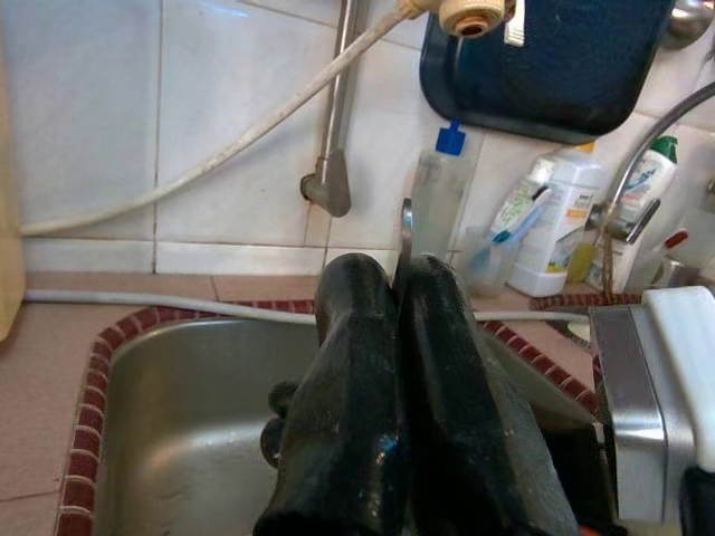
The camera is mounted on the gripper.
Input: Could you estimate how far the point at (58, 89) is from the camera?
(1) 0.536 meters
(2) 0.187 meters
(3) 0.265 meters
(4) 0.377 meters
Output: (4) 0.377 meters
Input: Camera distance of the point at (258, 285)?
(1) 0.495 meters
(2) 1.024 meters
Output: (1) 0.495 meters
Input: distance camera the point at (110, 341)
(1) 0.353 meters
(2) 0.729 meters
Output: (1) 0.353 meters
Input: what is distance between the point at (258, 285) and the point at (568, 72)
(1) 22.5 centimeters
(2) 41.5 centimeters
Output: (2) 41.5 centimeters
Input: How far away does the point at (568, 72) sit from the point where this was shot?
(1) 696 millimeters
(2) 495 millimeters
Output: (2) 495 millimeters
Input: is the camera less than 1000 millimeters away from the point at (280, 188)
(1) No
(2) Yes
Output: (2) Yes
